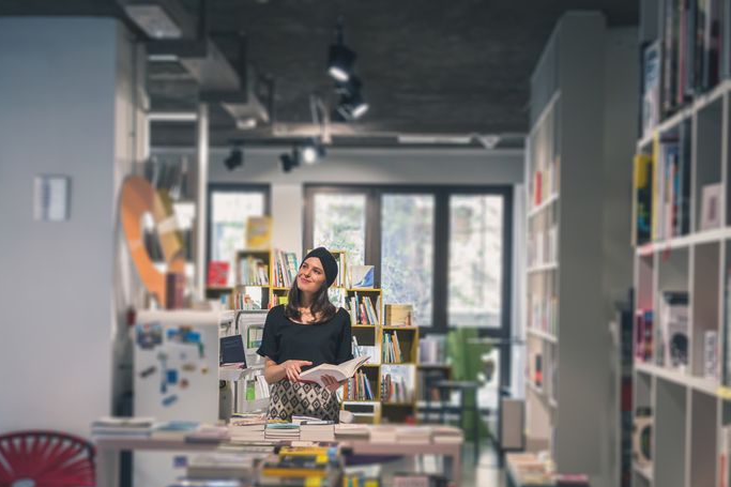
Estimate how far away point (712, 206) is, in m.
2.63
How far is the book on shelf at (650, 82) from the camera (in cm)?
338.7
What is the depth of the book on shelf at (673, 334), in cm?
306.4
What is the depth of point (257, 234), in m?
9.39
